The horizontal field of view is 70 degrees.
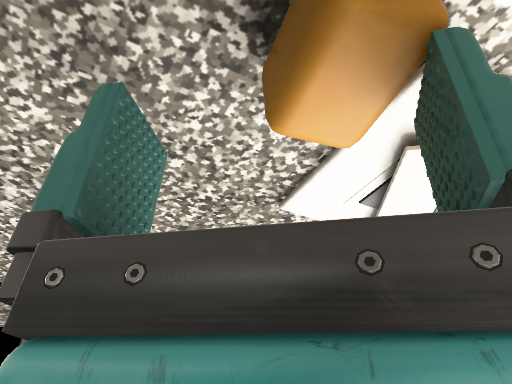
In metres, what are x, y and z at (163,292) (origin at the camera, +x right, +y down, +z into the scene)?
(-0.017, 0.018, 0.067)

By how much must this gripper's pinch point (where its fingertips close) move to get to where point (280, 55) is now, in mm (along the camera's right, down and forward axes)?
(2, -17, 1)

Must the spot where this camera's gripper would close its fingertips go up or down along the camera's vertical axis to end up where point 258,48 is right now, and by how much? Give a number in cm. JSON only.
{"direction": "up", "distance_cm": 2.8}

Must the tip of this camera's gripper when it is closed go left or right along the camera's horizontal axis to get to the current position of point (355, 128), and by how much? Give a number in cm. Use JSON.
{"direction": "right", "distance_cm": 2.9}

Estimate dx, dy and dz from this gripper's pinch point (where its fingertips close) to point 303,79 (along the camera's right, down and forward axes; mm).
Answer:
(9, -5, -12)

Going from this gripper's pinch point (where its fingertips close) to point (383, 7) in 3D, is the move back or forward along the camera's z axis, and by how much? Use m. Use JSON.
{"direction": "back", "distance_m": 0.029}

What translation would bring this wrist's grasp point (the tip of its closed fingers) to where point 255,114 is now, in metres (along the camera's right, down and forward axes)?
(-0.007, -0.007, 0.050)

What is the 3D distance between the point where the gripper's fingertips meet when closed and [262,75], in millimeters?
27

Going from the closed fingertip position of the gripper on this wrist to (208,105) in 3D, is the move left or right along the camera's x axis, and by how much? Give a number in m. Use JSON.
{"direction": "left", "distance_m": 0.029}

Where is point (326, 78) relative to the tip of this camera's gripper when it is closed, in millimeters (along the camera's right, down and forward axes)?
(16, -5, -13)

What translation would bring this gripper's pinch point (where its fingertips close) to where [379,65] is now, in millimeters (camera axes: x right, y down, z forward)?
(31, -8, -16)

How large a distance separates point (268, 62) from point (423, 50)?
56 mm

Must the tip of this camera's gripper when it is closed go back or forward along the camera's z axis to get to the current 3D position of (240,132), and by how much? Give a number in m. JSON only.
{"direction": "forward", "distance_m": 0.059}

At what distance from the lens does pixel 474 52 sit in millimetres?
94

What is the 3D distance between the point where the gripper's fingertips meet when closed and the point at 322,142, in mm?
25

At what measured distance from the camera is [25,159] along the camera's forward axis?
0.643ft

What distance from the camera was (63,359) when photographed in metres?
0.063

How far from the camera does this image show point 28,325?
6.9cm

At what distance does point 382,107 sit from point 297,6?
1.73 inches

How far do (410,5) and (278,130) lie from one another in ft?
0.182
